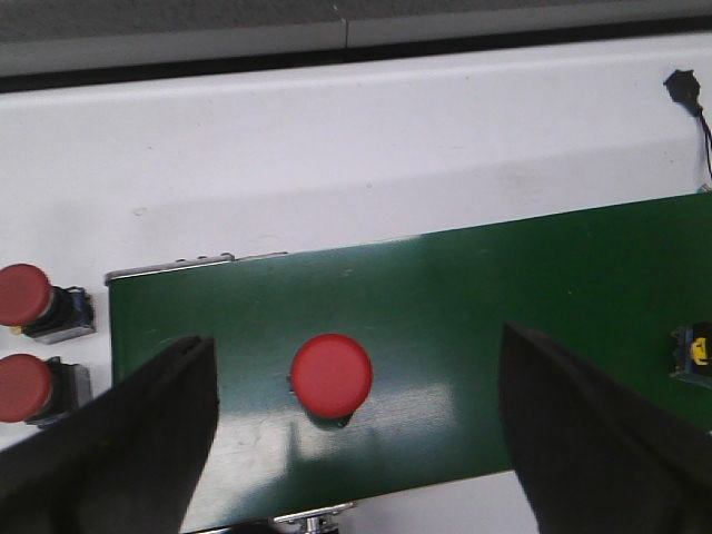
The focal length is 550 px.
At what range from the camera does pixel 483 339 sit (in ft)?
1.102

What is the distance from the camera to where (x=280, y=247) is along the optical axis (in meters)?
0.419

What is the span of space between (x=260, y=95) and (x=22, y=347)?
0.852 ft

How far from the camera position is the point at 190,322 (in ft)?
1.077

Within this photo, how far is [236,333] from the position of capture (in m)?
0.328

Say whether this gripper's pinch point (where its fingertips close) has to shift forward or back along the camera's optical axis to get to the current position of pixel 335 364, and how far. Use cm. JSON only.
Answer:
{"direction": "forward", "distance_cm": 15.0}

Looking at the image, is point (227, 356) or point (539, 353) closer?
point (539, 353)

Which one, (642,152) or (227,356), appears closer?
(227,356)

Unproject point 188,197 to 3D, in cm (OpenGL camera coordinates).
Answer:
(-13.1, 3.7, -42.7)

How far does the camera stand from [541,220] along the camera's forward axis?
0.362 m

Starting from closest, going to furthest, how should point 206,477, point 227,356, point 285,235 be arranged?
point 206,477 → point 227,356 → point 285,235

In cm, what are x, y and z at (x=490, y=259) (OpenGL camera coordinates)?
(8.5, -1.0, -35.2)

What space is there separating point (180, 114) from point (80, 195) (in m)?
0.100

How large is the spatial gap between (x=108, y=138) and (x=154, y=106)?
0.045m

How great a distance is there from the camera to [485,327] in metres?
0.339

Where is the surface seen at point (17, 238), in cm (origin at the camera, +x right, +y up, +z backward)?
(-25.0, 0.4, -40.7)

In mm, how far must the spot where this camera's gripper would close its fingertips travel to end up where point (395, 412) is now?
214

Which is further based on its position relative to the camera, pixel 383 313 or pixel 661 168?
pixel 661 168

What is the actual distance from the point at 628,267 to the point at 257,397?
0.808 feet

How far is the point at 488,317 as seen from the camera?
340 millimetres

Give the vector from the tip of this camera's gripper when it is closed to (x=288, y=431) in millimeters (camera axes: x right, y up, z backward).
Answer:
(-38, -73, -196)

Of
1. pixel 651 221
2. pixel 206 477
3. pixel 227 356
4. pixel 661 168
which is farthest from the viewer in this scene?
pixel 661 168

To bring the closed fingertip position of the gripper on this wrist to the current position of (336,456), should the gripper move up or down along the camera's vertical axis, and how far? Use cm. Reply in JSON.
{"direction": "down", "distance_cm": 8.6}

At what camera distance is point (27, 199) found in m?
0.418

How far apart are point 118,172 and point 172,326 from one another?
16.6 cm

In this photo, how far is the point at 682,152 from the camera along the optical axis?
0.468 metres

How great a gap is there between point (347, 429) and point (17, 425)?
225 mm
